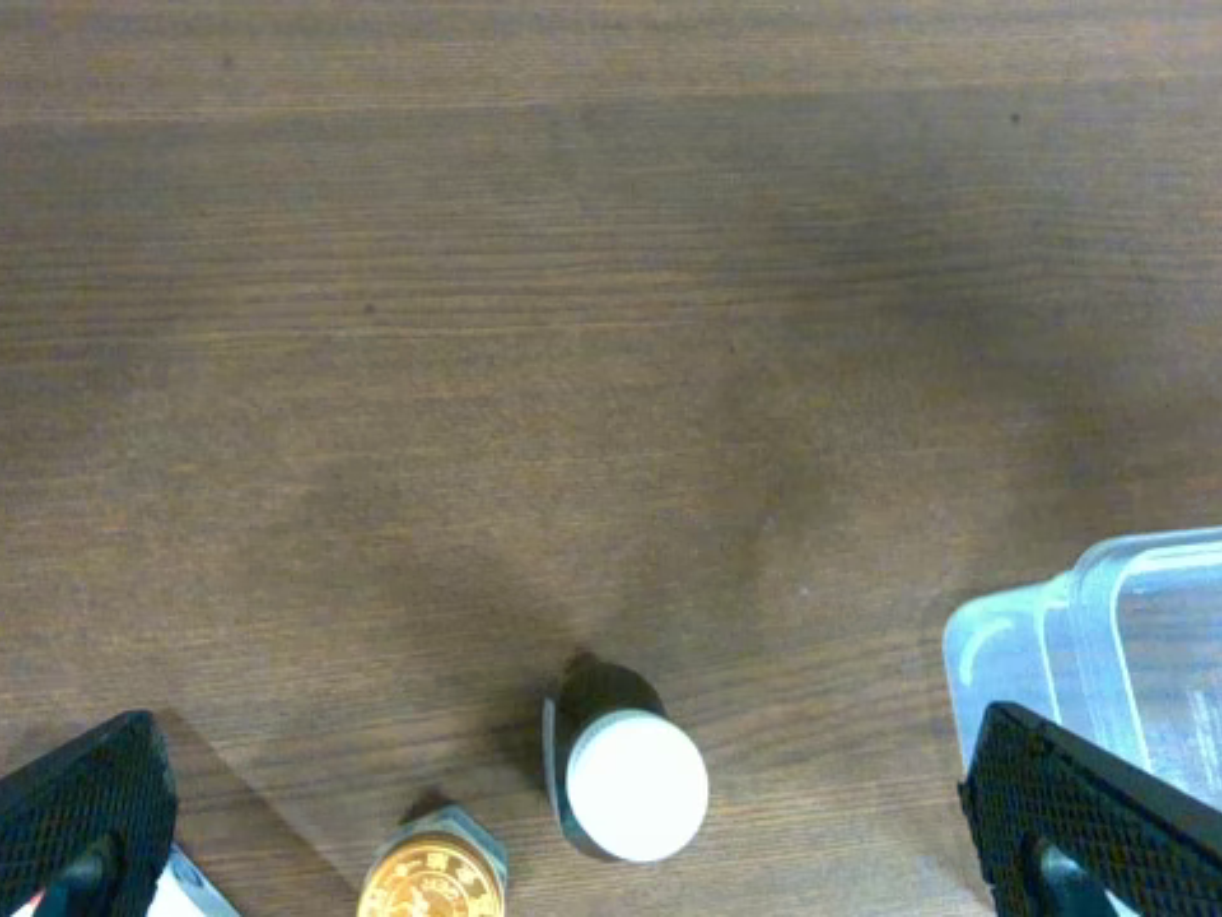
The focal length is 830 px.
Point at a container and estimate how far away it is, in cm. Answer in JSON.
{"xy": [1200, 648], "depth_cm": 31.0}
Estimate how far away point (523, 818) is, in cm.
27.8
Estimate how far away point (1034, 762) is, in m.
0.083
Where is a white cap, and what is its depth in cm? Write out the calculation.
Pixel: (635, 778)
Edge pixels: (636, 711), (636, 862)
Span in pixels = 862 - 711 = 151 px
Real span ≈ 3.2 cm
Distance from the camera = focal length × real span / span in pixels = 830 × 3.2 / 151 = 17.6 cm
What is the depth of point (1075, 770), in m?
0.077
